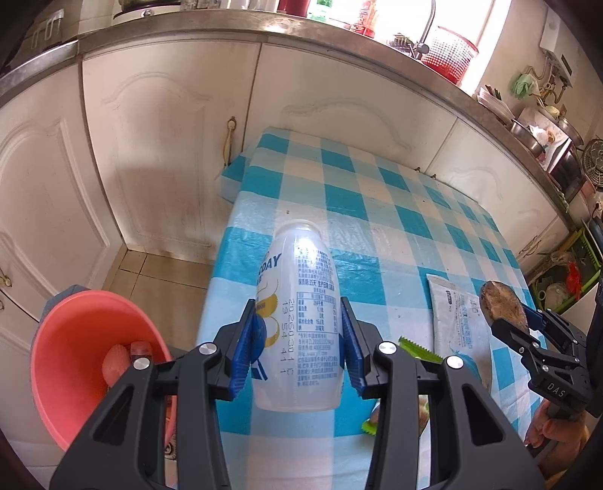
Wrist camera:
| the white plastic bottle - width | 3.8 cm |
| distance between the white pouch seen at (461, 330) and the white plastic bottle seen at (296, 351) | 20.7 cm |
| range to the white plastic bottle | 8.3 cm |
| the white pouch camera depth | 18.6 cm |
